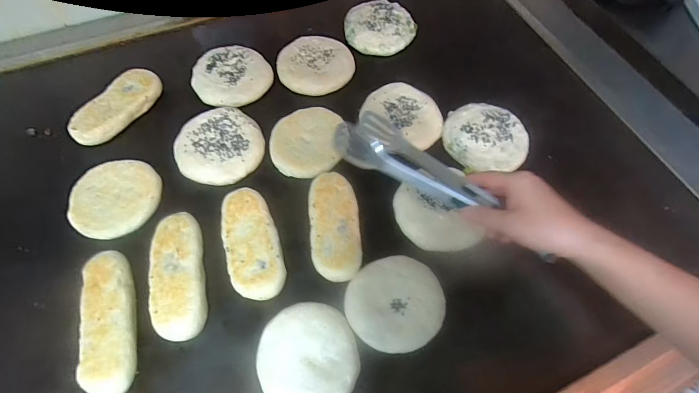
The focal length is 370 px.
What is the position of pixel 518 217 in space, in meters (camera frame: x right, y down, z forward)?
(0.166, 0.020, 0.356)

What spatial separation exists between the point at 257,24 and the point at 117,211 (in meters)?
0.456

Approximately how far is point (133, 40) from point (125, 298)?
1.578 feet

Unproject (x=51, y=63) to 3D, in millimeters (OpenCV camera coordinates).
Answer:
(-498, -222, 646)

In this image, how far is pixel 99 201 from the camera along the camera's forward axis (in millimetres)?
501

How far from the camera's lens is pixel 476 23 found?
0.697 metres

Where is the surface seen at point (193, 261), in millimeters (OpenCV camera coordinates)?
(-185, 77, 450)

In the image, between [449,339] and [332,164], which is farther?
[332,164]

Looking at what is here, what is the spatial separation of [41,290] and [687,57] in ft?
4.760

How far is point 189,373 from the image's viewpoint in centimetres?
41.9

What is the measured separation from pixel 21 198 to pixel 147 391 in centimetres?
32.5

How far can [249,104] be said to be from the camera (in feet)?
1.975

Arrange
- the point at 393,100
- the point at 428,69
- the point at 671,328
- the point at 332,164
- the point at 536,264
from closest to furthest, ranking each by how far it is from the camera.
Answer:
the point at 671,328
the point at 536,264
the point at 332,164
the point at 393,100
the point at 428,69

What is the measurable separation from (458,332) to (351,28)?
53.4 centimetres

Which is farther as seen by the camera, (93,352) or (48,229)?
(48,229)

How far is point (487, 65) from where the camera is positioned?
679 millimetres

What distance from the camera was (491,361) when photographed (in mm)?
416

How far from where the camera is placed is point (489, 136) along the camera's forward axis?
0.545 metres

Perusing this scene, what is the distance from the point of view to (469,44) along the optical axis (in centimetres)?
68.8

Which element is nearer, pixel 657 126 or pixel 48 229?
pixel 48 229

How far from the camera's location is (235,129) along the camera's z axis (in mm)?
555

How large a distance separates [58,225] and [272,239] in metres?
0.286

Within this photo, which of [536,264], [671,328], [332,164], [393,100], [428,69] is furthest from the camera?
[428,69]
